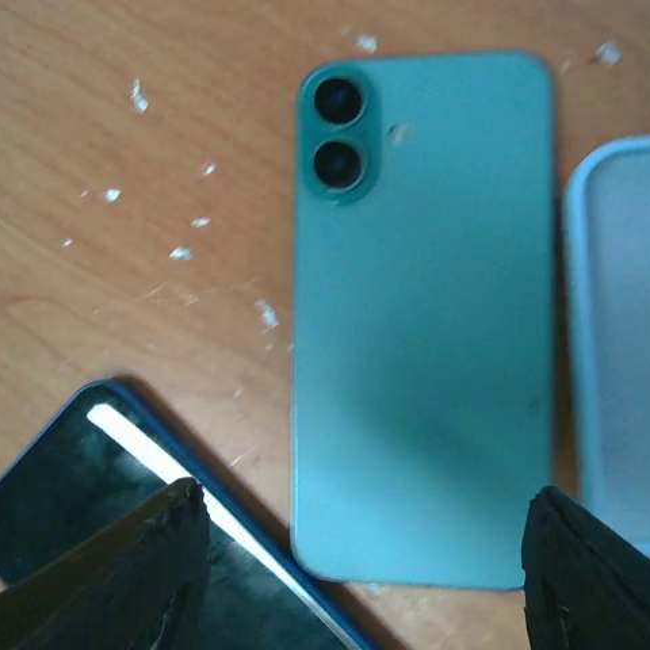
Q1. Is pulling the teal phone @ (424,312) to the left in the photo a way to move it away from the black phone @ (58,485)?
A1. no

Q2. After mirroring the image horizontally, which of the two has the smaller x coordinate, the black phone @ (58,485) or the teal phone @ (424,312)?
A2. the teal phone

